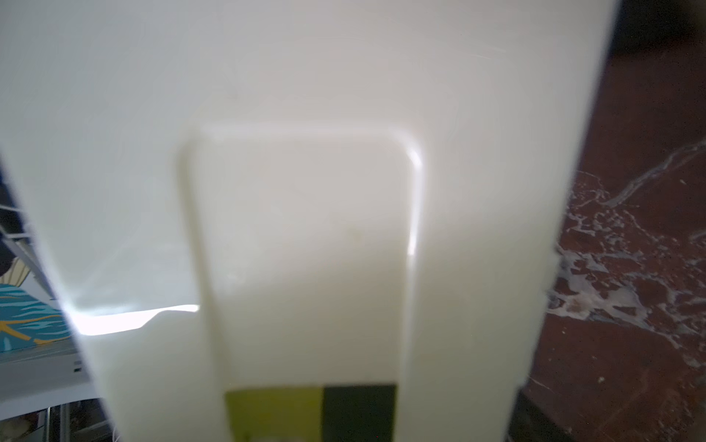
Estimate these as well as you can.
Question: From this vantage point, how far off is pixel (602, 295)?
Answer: roughly 17.9 centimetres

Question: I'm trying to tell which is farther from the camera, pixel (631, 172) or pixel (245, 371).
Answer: pixel (631, 172)

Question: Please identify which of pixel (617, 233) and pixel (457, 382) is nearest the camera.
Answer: pixel (457, 382)

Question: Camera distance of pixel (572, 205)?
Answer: roughly 19.2 centimetres

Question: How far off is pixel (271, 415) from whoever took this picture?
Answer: roughly 7.5 centimetres

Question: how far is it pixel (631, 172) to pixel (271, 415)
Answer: roughly 25.7 centimetres

